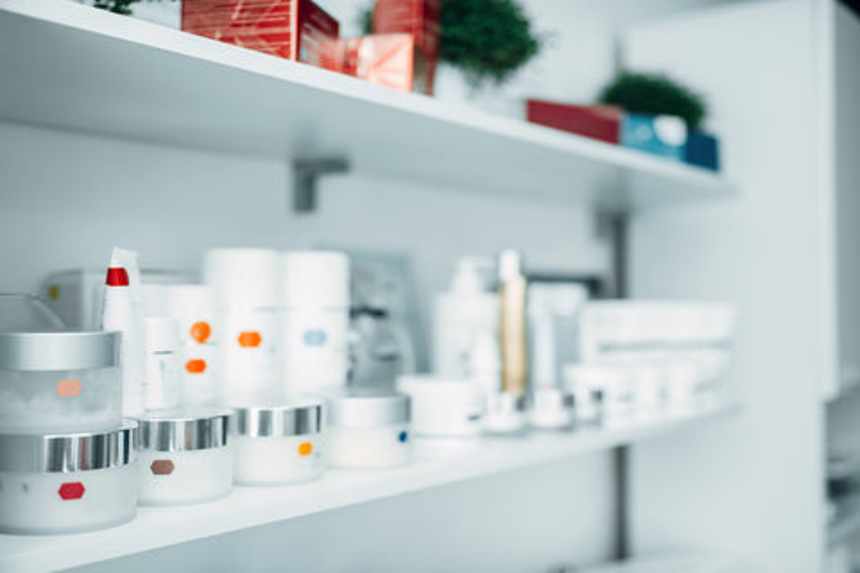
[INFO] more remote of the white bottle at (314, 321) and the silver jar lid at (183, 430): The white bottle
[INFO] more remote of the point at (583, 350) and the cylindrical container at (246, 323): The point at (583, 350)
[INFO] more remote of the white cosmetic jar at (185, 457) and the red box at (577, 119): The red box
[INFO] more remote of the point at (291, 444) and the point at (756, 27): The point at (756, 27)
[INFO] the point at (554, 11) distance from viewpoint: 185.9 cm
